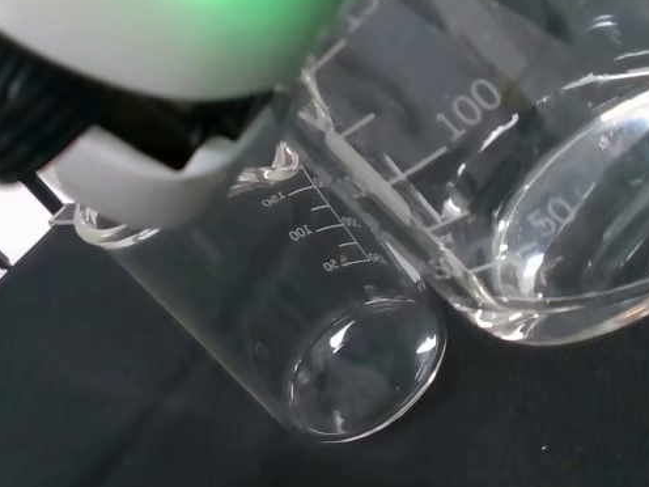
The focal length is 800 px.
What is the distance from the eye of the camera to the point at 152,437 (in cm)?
31.0

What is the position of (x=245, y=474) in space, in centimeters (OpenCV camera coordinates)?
(-2.7, 7.8, 26.9)

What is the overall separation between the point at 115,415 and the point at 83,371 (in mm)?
49

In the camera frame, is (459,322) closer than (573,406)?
No

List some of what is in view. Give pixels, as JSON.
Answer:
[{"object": "held beaker", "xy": [594, 180]}]

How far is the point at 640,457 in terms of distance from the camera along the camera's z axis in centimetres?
20.2

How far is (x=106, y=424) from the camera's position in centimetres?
33.2

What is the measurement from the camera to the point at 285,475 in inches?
10.23

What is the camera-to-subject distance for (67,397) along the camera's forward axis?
1.192ft

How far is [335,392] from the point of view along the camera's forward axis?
272 millimetres

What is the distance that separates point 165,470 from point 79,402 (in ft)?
0.269

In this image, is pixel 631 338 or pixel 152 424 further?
pixel 152 424

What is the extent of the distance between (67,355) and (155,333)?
0.056m

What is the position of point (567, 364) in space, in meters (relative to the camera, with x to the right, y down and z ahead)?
(0.071, 0.036, 0.234)

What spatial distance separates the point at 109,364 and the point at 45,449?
4.5 centimetres

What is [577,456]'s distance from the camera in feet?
0.692

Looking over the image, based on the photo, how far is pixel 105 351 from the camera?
0.376 meters

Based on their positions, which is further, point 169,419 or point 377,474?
point 169,419
